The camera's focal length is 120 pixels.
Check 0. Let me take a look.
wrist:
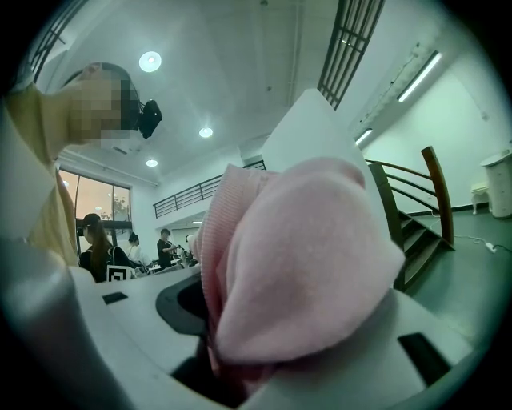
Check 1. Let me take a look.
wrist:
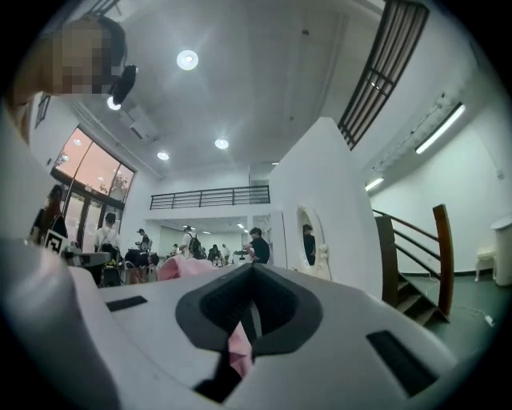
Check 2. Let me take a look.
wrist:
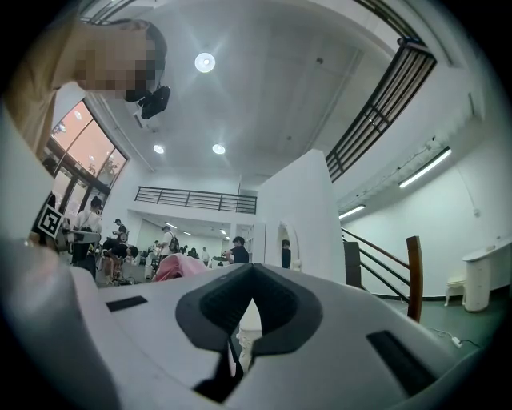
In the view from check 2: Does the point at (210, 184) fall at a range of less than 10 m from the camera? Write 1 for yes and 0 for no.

1

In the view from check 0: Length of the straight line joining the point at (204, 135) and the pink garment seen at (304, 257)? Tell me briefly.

Around 5.80 m.

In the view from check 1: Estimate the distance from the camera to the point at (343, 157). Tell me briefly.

0.65 m or so.

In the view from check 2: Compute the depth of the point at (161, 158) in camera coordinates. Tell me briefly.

Somewhere near 6.16 m.

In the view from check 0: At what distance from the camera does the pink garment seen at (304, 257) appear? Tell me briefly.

0.08 m from the camera.

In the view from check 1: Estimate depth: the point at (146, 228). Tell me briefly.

5.55 m.

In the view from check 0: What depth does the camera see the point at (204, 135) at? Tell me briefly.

Maybe 4.64 m.

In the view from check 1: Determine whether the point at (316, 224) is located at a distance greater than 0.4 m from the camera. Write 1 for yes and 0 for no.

1

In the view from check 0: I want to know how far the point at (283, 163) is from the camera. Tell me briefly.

The camera is 2.42 m from the point at (283, 163).

